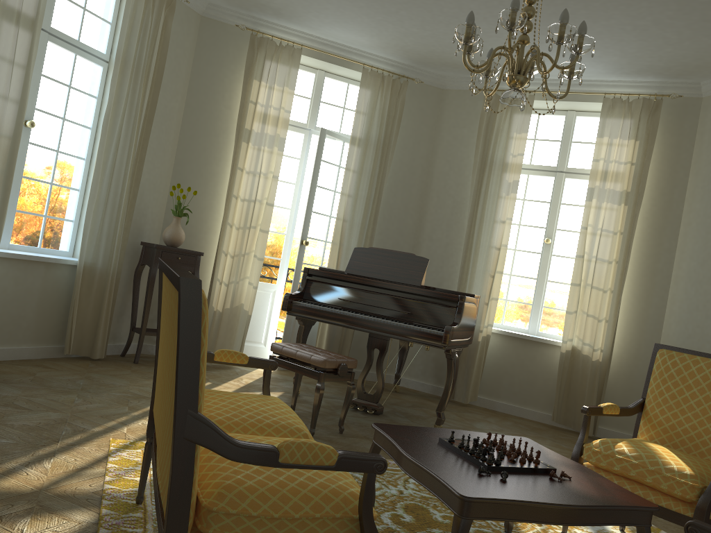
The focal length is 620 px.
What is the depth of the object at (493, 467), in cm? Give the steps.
Endpoints: (437, 442), (553, 469)
Physical size ≈ 51.6 cm
Size in the image = √((553 − 437)² + (469 − 442)²) = 119 px
Depth = focal length × physical size ÷ size in the image = 620 × 51.6 ÷ 119 = 268.8 cm
